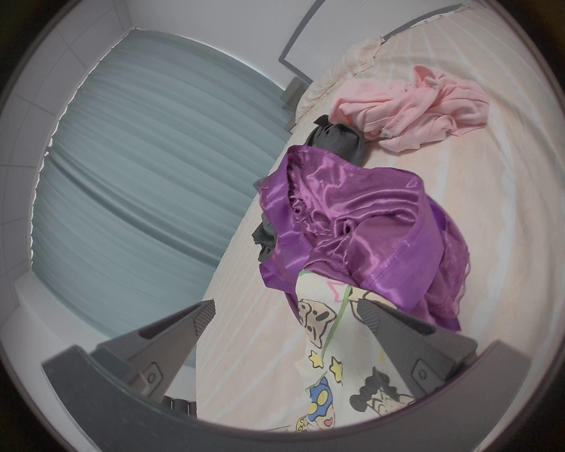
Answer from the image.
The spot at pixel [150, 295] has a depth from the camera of 107.1 cm.
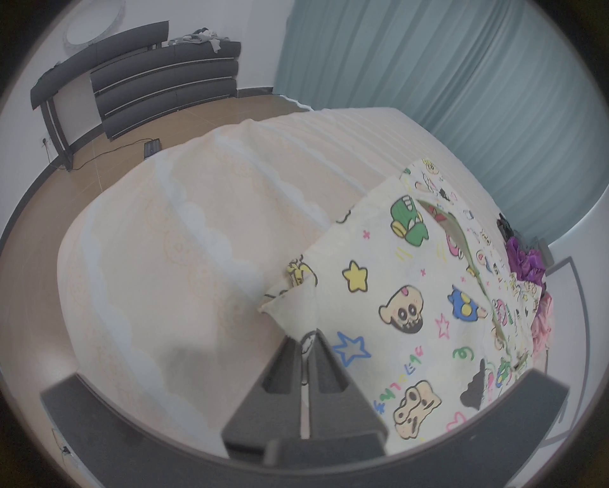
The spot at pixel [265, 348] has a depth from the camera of 7.3 cm.
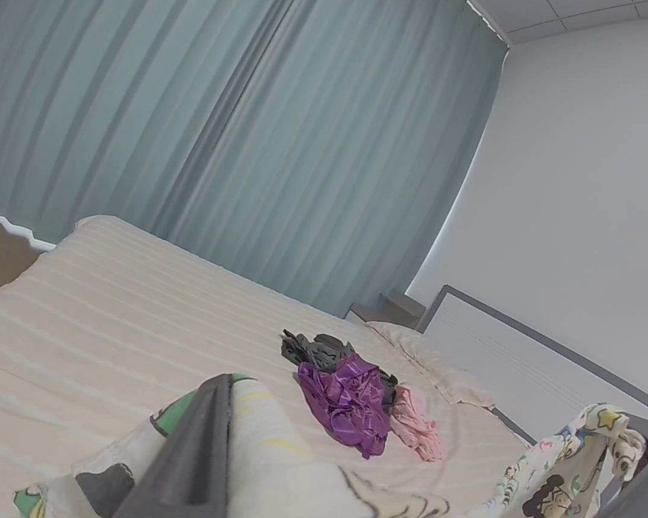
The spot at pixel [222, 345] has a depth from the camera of 73.9 cm.
